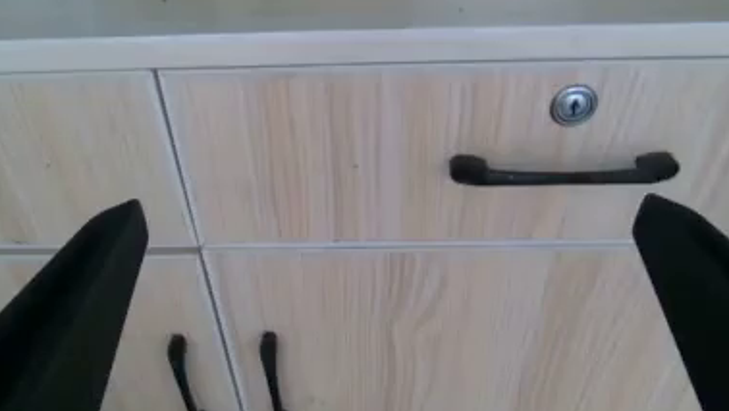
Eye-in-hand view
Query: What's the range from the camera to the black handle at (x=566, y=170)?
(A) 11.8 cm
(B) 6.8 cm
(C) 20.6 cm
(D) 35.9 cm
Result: D
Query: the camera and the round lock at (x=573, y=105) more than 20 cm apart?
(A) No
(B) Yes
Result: B
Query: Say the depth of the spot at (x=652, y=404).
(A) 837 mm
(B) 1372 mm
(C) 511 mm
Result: C
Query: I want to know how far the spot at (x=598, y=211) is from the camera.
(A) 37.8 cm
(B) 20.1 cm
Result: A
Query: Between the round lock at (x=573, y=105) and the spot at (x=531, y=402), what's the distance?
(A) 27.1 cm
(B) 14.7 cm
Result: A
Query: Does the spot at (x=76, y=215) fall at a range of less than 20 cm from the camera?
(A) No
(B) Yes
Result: A
